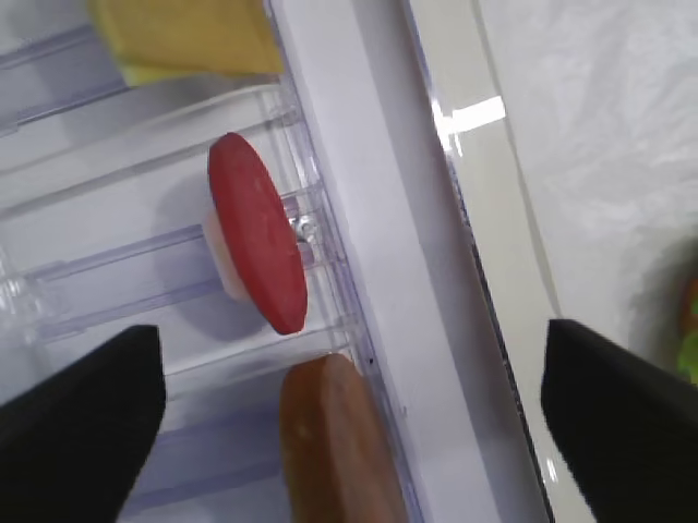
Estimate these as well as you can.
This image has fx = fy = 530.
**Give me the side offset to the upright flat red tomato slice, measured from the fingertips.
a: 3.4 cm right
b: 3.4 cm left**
b

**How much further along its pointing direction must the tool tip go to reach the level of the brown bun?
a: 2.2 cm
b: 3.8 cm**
b

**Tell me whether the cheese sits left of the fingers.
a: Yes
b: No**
a

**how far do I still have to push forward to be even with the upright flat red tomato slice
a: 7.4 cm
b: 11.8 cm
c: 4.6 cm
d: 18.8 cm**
a

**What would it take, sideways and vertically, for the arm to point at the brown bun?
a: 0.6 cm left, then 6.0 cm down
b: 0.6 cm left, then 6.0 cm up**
a

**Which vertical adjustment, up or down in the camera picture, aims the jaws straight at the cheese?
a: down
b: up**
b

